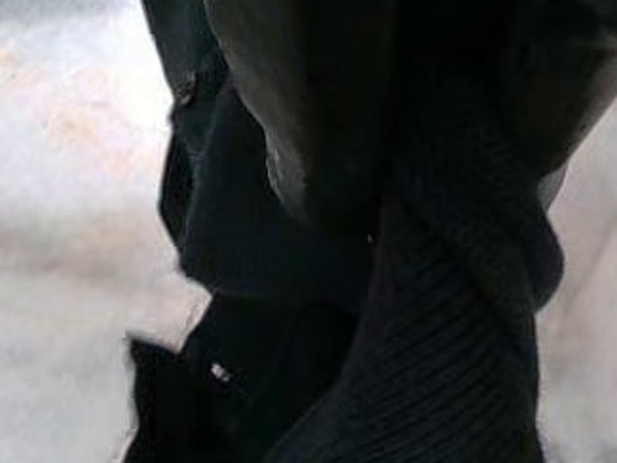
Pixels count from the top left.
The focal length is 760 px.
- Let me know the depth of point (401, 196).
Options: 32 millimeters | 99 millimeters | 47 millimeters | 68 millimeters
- 68 millimeters
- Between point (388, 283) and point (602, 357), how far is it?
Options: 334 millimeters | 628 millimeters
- 628 millimeters
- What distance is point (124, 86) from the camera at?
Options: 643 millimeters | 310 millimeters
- 643 millimeters
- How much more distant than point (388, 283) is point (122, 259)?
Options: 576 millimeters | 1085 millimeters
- 576 millimeters
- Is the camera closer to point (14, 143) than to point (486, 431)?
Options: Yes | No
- No
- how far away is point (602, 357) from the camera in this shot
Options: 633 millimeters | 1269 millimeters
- 633 millimeters
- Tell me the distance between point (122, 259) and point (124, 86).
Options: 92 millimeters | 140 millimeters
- 140 millimeters
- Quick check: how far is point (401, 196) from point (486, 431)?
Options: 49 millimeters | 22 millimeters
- 22 millimeters
